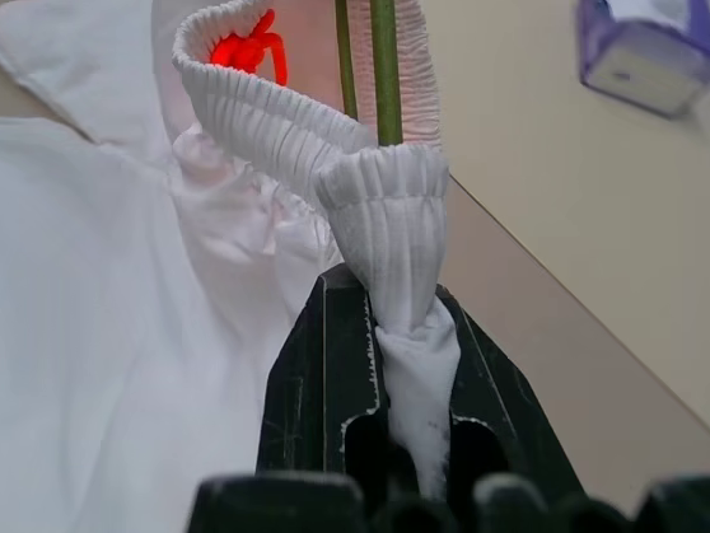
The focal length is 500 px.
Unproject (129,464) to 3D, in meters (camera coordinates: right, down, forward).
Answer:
(-0.094, 0.083, 0.205)

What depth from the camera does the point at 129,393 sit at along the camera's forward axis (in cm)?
22.0

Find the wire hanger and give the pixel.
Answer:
[379,42]

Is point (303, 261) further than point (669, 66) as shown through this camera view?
No

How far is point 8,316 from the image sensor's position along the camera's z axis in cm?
22.5

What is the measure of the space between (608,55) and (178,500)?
44.8 centimetres

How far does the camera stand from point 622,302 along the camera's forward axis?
14.12 inches

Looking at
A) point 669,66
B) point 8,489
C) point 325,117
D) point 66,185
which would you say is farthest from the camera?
point 669,66

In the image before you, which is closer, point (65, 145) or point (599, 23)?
point (65, 145)

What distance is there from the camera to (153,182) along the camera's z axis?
271 millimetres

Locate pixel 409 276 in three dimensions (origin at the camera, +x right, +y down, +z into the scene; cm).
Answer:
(0.7, 0.1, 6.8)

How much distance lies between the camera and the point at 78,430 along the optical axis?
20.7 cm

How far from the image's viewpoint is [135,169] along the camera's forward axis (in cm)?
27.3

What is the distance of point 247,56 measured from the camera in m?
0.13

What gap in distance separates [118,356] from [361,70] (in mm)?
174

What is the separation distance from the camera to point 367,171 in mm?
69

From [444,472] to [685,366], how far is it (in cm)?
35.7
